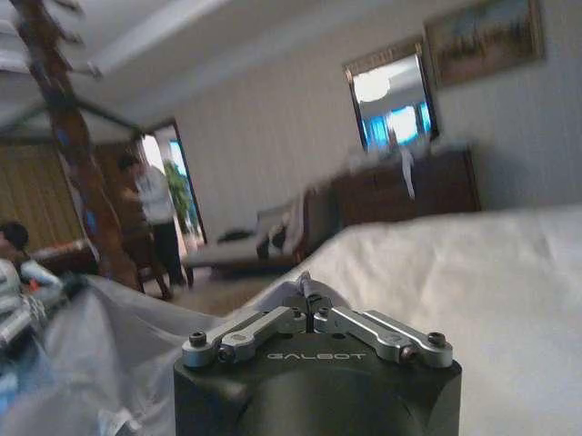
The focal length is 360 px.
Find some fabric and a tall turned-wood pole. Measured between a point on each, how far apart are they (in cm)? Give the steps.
Fabric: pixel (165, 232), depth ≈ 385.6 cm
Tall turned-wood pole: pixel (41, 34), depth ≈ 82.9 cm
Gap across the image ≈ 92.6 cm
Depth gap = 385.6 − 82.9 = 302.7 cm
Total distance = √(gap across the image² + depth gap²) = √(92.6² + 302.7²) = 316.5 cm
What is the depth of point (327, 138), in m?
3.766
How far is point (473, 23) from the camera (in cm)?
293.5
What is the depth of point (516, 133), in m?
2.958
